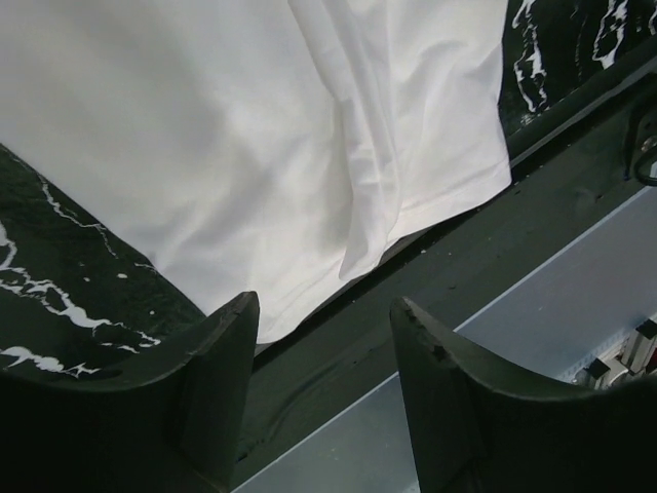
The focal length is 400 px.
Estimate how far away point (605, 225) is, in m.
0.386
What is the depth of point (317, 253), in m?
0.227
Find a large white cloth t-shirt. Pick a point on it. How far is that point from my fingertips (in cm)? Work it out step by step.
Where the fingertips would meet: pixel (324, 302), depth ≈ 14.9 cm
Large white cloth t-shirt: pixel (261, 143), depth ≈ 18.4 cm
Forward = object depth − fingertip depth = 18.4 − 14.9 = 3.5 cm
Right of the fingertips ≈ -3.0 cm
Down from the fingertips ≈ -6.8 cm
Straight-line distance = √(forward² + right² + down²) = √(3.5² + (-3.0)² + (-6.8)²) = 8.2 cm
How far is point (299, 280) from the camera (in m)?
0.231
